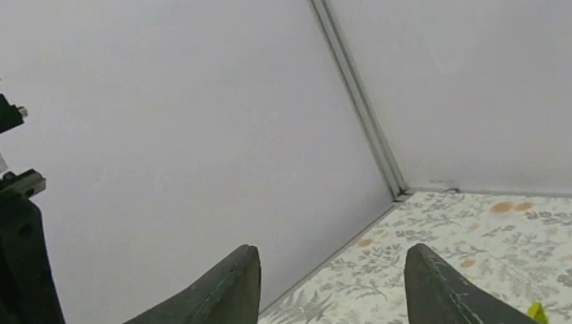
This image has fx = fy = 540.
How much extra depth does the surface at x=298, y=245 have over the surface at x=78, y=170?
20.9 cm

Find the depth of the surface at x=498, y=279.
71.4 cm

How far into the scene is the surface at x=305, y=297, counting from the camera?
91.5 cm

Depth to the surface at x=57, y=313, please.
28.1 cm

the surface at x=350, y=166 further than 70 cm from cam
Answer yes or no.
Yes

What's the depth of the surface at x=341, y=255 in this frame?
100.1 cm

